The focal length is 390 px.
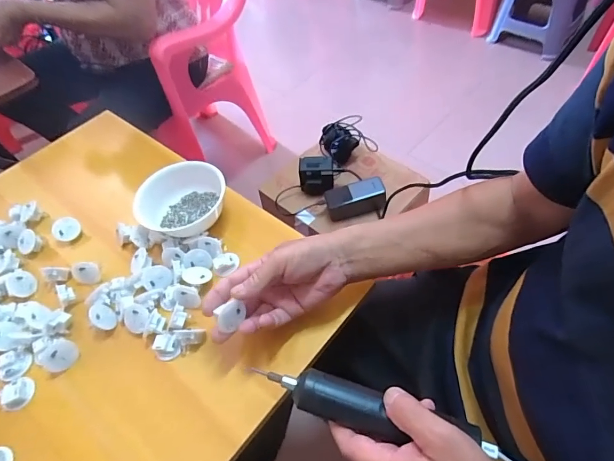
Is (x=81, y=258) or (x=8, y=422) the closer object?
(x=8, y=422)

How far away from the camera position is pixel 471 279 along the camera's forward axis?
1.613 feet

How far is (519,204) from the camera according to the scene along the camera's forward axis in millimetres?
394

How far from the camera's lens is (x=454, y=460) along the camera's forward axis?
276mm

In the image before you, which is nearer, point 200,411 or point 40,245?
point 200,411

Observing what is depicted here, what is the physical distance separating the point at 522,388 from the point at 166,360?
1.184ft

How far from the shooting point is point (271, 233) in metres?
0.536

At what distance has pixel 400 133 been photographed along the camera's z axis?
5.449 feet

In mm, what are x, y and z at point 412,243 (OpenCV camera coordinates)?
(115, 14, 413)

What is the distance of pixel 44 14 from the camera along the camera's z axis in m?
0.797

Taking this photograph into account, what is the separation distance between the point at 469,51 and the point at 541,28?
0.289 m

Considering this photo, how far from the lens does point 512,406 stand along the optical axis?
356mm

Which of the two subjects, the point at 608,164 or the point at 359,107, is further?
the point at 359,107

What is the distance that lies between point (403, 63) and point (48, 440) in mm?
1722

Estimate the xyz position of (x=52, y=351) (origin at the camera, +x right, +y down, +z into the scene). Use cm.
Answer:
(-26.8, 12.8, 45.3)

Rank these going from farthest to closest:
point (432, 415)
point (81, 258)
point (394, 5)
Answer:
point (394, 5)
point (81, 258)
point (432, 415)

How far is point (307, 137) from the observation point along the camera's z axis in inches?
71.46

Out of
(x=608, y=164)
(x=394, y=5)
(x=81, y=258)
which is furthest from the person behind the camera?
(x=394, y=5)

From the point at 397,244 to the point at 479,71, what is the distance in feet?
4.904

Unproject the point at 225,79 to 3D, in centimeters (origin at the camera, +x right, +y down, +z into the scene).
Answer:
(-22.1, -42.2, 112.7)

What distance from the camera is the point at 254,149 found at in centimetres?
137.4

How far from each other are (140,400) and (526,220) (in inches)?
17.76

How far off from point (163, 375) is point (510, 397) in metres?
0.358
